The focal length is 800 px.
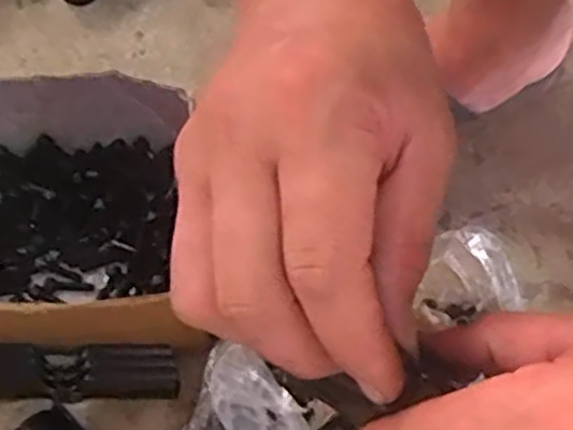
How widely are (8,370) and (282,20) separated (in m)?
0.34

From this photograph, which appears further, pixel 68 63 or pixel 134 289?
pixel 68 63

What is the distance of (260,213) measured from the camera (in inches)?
8.55

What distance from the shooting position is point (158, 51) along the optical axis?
0.61 m

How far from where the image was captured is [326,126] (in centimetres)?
20.7

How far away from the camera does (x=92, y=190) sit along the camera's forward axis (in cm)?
53.0

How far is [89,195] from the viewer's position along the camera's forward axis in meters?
0.53

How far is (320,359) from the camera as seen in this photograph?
0.23 meters

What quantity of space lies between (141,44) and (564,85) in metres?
0.32

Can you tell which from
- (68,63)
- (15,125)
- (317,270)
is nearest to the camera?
(317,270)

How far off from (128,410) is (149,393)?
1.7cm

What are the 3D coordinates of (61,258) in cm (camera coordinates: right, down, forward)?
(-14.8, 2.9, 53.1)

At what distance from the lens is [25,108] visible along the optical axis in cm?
52.2

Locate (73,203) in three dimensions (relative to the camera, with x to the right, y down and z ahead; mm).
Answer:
(-138, -7, 526)

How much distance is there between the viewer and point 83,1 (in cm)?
63.5

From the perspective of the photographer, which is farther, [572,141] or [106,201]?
[572,141]

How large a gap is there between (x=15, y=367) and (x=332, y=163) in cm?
34.6

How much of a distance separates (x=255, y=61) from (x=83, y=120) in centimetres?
33.1

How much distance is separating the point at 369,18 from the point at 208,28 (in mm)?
404

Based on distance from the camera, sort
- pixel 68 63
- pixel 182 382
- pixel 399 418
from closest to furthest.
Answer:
pixel 399 418
pixel 182 382
pixel 68 63

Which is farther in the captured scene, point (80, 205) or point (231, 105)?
point (80, 205)

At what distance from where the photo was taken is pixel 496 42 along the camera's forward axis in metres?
0.49

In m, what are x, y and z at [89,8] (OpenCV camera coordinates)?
(-0.152, -0.160, 0.634)
